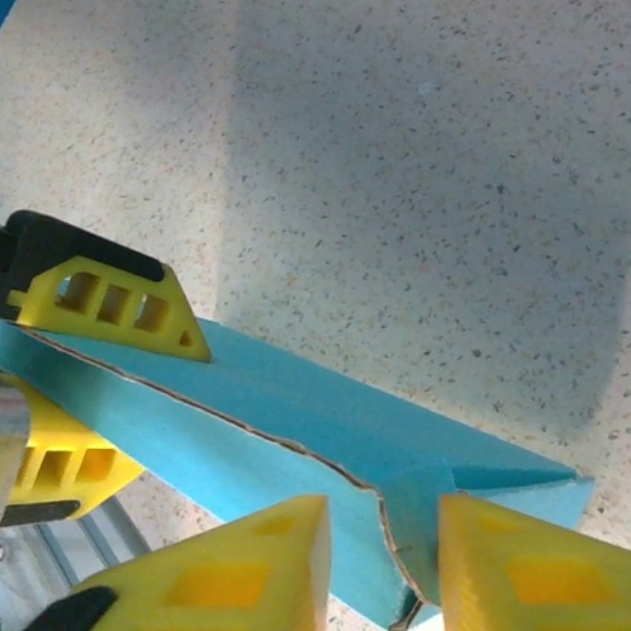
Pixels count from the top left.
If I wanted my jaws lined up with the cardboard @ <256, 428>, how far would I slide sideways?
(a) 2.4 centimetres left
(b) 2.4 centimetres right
a

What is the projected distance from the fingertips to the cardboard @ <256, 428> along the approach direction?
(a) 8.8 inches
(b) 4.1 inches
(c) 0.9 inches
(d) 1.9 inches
c

